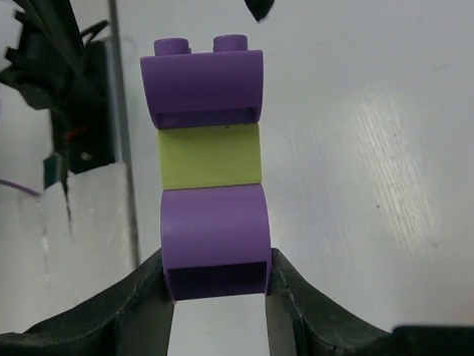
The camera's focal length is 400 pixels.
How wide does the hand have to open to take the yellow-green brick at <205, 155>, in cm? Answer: Roughly 1.8 cm
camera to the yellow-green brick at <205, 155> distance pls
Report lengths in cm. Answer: Roughly 12.3 cm
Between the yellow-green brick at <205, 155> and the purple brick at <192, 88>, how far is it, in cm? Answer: Roughly 2.3 cm
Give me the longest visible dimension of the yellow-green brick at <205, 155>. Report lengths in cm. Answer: Roughly 3.1 cm
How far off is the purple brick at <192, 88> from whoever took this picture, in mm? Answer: Roughly 107 mm
